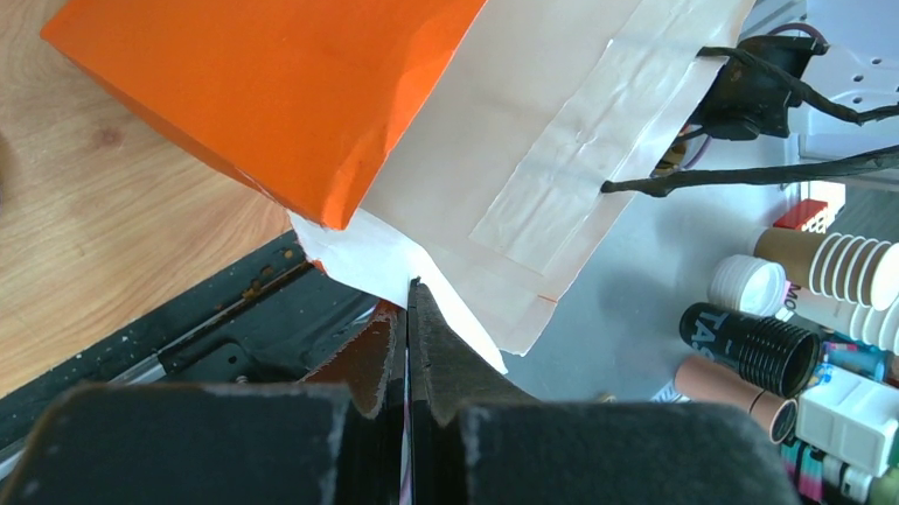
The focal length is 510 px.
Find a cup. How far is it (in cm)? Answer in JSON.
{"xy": [766, 348], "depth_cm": 60.7}
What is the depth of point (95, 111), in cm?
30.9
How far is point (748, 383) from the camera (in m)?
0.662
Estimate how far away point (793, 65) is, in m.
0.431
